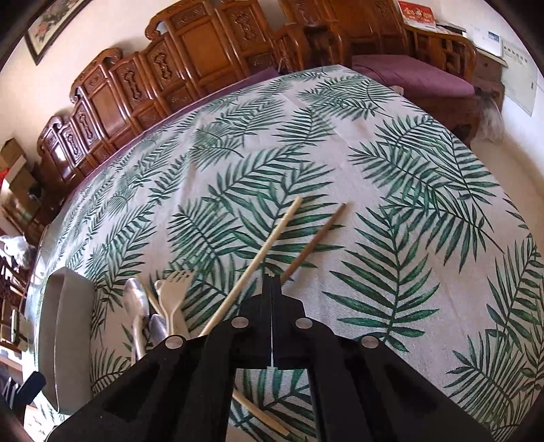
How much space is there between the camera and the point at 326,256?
5.72 inches

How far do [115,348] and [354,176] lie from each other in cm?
29.9

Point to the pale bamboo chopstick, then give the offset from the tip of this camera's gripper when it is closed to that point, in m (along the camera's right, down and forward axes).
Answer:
[258, 262], offset (-0.010, -0.012, 0.028)

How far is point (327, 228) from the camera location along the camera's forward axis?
0.157 m

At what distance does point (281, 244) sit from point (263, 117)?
0.227m

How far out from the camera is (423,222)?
5.24 inches

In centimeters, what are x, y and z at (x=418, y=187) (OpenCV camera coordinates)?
(12.9, -3.7, 14.9)

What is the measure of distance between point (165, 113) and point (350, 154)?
1.158m

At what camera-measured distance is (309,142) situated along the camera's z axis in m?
0.223

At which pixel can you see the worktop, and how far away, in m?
(391, 177), 0.165 m

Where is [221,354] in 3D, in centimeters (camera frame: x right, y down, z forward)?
(-1.7, 4.4, 6.3)

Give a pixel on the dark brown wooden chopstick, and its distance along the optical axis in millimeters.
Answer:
(315, 243), 154 millimeters

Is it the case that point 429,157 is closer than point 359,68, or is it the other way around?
point 429,157

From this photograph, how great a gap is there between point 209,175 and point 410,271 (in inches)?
9.21

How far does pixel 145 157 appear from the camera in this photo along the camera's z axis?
37.7 centimetres

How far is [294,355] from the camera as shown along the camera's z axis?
0.221 ft

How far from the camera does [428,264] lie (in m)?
0.115

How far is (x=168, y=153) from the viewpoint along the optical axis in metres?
0.337

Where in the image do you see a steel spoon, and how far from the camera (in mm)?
[136,299], 157 mm

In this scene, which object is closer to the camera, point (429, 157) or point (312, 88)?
point (429, 157)

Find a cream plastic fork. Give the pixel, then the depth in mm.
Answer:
(173,289), 145 mm

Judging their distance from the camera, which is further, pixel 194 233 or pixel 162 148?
pixel 162 148
